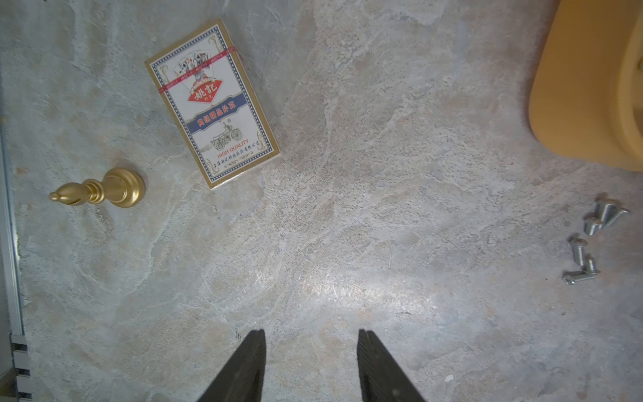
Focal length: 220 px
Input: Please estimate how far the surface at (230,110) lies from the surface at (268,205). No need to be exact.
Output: 7 cm
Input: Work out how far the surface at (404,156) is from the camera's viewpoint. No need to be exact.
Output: 17 cm
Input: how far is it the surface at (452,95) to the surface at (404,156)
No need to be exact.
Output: 5 cm
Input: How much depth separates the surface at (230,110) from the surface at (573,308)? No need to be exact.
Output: 5 cm
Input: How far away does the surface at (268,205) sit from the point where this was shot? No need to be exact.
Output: 18 cm
